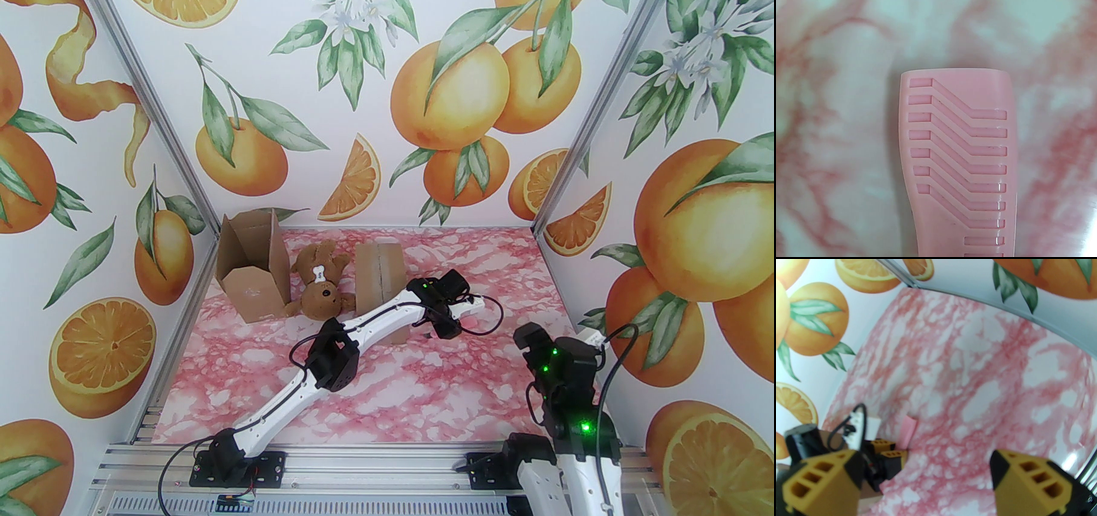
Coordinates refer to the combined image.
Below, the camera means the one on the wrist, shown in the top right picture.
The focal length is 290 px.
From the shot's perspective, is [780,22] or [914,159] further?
[780,22]

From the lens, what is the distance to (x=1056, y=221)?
0.296 ft

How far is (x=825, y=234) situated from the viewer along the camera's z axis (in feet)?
0.31

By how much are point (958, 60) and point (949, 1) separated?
25mm

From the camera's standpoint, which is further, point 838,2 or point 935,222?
point 838,2

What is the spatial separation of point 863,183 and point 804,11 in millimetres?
78

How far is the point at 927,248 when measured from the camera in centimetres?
7.7

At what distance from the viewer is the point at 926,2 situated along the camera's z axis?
0.340ft

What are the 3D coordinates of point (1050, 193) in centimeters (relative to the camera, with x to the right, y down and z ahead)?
(3.9, 2.2, 9.2)

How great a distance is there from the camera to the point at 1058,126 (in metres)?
0.09

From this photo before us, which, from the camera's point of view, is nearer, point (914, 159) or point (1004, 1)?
point (914, 159)

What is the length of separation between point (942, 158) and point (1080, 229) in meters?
0.06

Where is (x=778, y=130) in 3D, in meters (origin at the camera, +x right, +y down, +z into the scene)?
(-0.062, -0.001, 0.101)

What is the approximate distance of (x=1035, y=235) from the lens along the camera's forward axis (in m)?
0.09

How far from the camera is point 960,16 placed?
0.10 meters

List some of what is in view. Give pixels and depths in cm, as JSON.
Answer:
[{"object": "pink box cutter", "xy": [960, 159], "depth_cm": 7.8}]

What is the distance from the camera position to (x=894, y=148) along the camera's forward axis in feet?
0.32

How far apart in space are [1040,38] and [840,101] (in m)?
0.08
